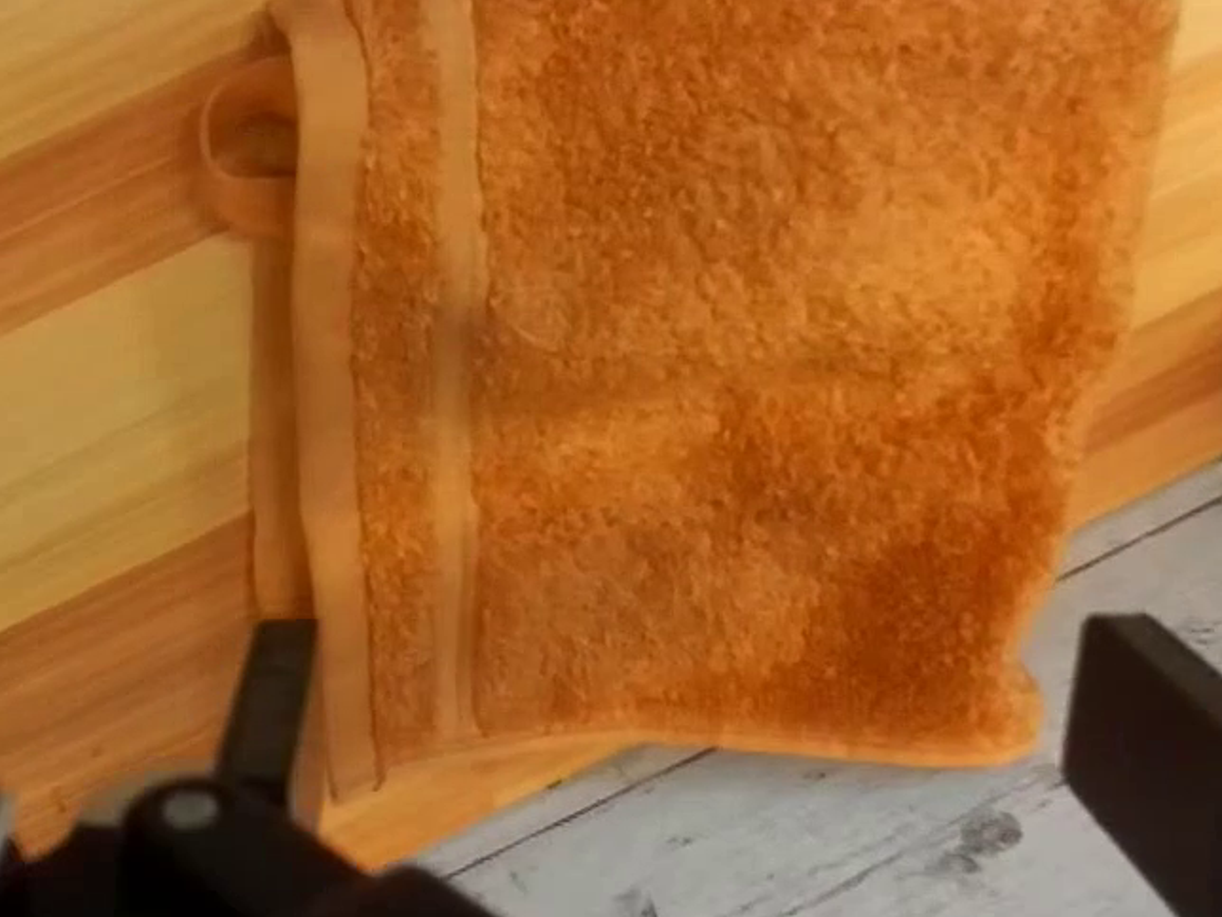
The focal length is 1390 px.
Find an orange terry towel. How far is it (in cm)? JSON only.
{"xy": [710, 202], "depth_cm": 29.1}
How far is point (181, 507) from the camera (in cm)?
30.8
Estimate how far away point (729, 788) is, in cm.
34.7
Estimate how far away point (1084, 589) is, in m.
0.359
